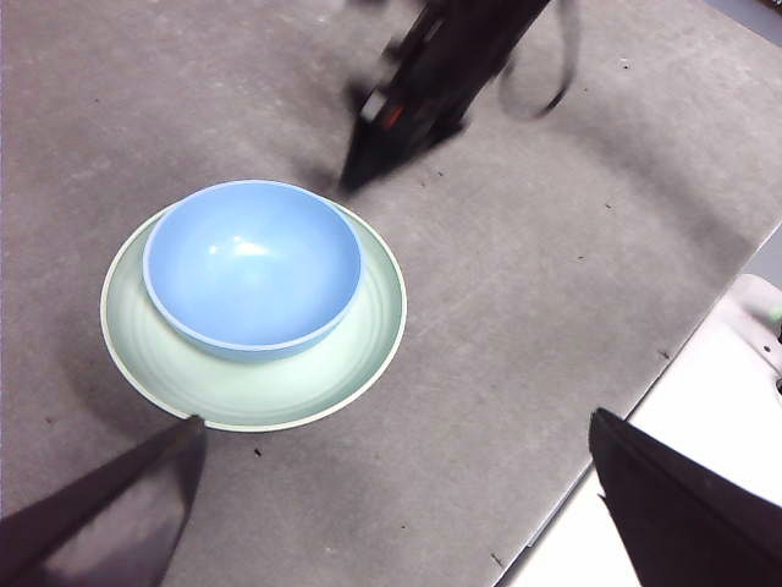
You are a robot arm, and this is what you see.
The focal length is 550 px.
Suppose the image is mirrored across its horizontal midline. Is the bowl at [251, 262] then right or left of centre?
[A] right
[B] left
[B]
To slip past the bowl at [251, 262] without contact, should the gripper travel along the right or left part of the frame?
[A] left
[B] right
[B]
